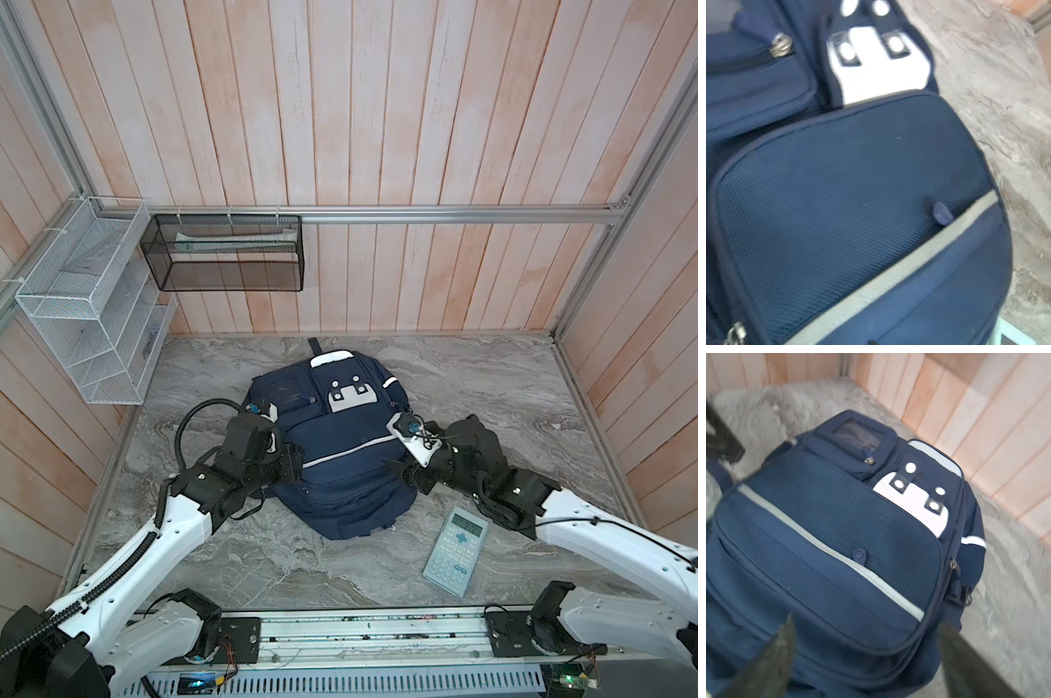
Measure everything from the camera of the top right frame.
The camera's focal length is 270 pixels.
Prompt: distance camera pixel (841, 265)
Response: 15.5 cm

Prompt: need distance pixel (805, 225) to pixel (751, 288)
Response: 4.4 cm

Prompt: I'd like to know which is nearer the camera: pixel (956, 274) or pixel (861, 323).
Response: pixel (861, 323)

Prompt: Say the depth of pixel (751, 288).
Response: 11.8 cm

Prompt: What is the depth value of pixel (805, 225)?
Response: 14.8 cm

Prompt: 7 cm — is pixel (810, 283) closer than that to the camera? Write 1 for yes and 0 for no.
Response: 0

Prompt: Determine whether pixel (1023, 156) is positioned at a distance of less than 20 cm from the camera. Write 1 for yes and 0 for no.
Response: 0

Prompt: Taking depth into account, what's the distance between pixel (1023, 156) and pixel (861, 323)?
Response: 50.4 cm

